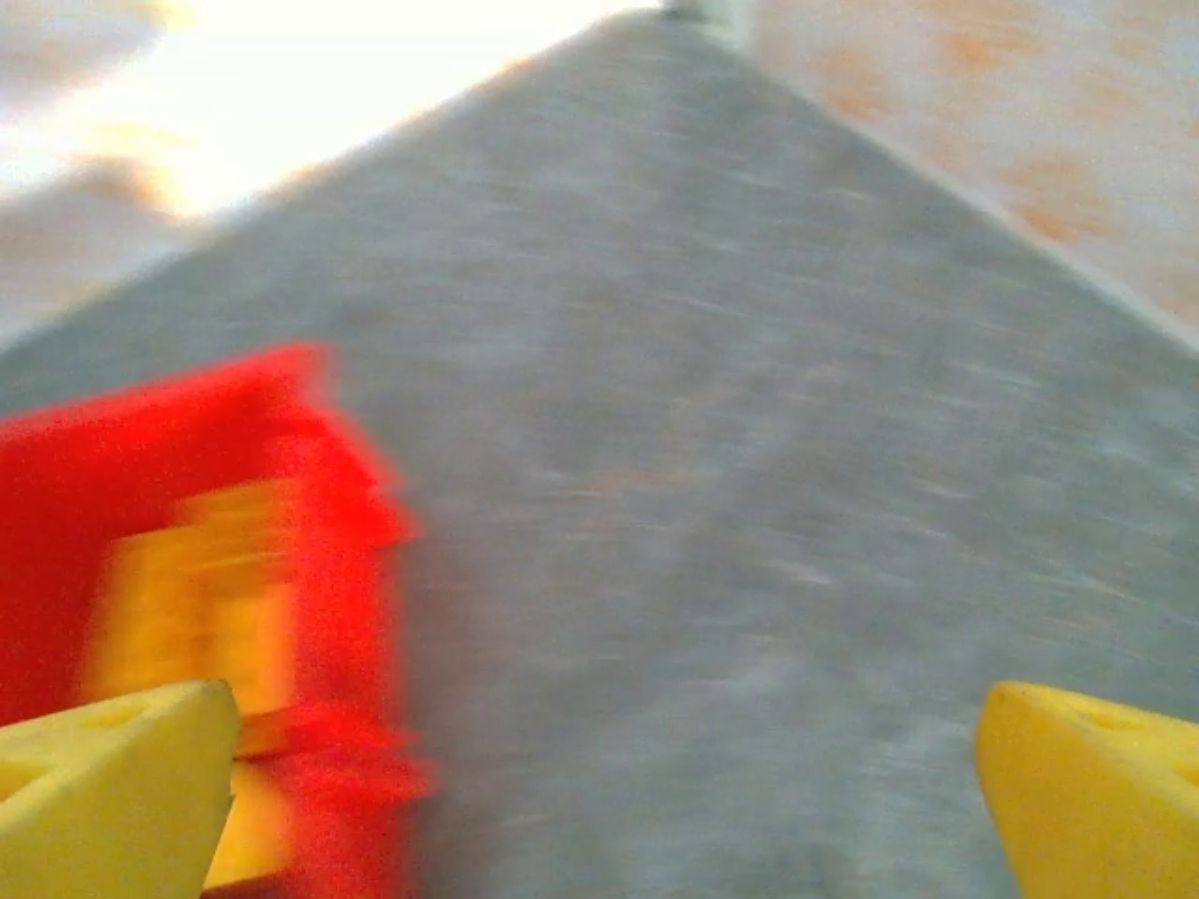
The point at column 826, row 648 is 0.000 m above the table.
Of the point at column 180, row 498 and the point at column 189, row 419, the point at column 189, row 419 is higher.
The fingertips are 0.144 m off the table.
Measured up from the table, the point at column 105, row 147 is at 0.051 m.
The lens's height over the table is 0.241 m.
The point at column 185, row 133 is 0.041 m above the table.
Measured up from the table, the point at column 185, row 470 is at 0.045 m.
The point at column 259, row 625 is 0.032 m above the table.
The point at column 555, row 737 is 0.000 m above the table.
